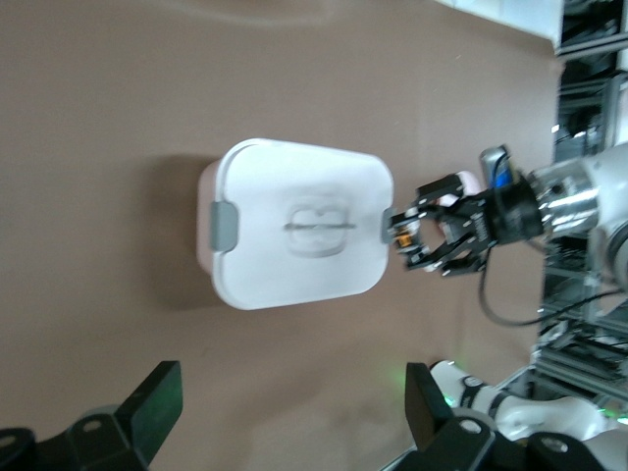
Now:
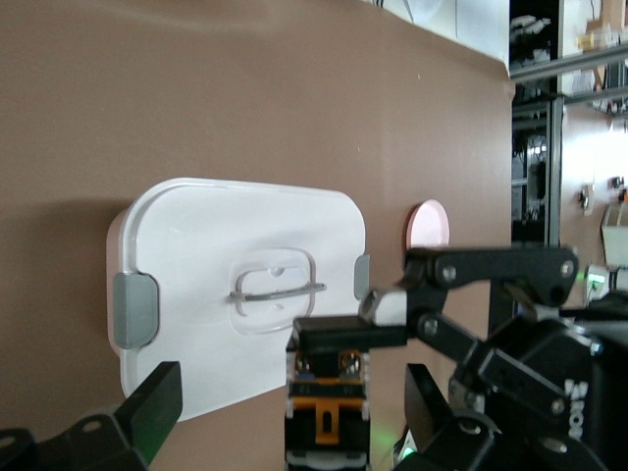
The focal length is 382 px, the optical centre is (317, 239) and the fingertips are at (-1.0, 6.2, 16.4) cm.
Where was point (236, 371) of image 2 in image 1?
[288, 281]
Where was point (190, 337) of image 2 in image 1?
[258, 250]
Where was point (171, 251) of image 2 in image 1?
[247, 190]
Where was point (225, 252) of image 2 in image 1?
[283, 194]
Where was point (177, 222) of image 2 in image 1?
[252, 169]
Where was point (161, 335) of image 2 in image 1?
[239, 245]
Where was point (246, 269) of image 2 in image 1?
[298, 208]
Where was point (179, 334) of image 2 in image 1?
[250, 246]
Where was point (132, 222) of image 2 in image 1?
[224, 166]
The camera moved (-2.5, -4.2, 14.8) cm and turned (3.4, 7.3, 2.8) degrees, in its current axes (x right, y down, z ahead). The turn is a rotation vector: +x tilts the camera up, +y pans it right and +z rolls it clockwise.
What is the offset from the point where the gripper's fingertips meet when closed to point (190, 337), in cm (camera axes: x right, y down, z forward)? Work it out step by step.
Match in image 1: (258, 250)
Lens distortion: small
Corrected for the turn = (258, 250) rotated by (-3.4, -7.3, -2.8) degrees = (208, 278)
Parallax in y = 278 - 337 = -59 px
Pixels from centre = 278 - 239 = 39 px
Depth = (focal length × move down - pixels from centre × move ahead) / parallax = (382 × (-4.2) - 39 × 14.8) / (-59) = (-1604.4 - 577.2) / (-59) = -2181.6 / (-59) = 37.0 cm
Right of the camera = (x - centre x) × depth / focal length = (190 - 317) × 37.0 / 382 = -12.3 cm
Down from the camera = (y - centre y) × depth / focal length = (337 - 239) × 37.0 / 382 = 9.5 cm
From the fingertips = (right, down, depth) - fingertips = (-12.3, 9.5, 37.0) - (-1.0, 6.2, 16.4) = (-11.3, 3.3, 20.6) cm
Between the fingers? no
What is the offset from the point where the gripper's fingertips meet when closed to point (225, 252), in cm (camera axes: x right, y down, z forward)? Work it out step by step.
Match in image 1: (283, 194)
Lens distortion: small
Corrected for the turn = (283, 194) rotated by (-3.4, -7.3, -2.8) degrees = (232, 219)
Parallax in y = 219 - 252 = -33 px
Pixels from centre = 219 - 239 = -20 px
Depth = (focal length × move down - pixels from centre × move ahead) / parallax = (382 × (-4.2) - (-20) × 14.8) / (-33) = (-1604.4 - (-296)) / (-33) = -1308.4 / (-33) = 39.6 cm
Right of the camera = (x - centre x) × depth / focal length = (225 - 317) × 39.6 / 382 = -9.5 cm
Down from the camera = (y - centre y) × depth / focal length = (252 - 239) × 39.6 / 382 = 1.3 cm
From the fingertips = (right, down, depth) - fingertips = (-9.5, 1.3, 39.6) - (-1.0, 6.2, 16.4) = (-8.5, -4.9, 23.2) cm
Between the fingers? no
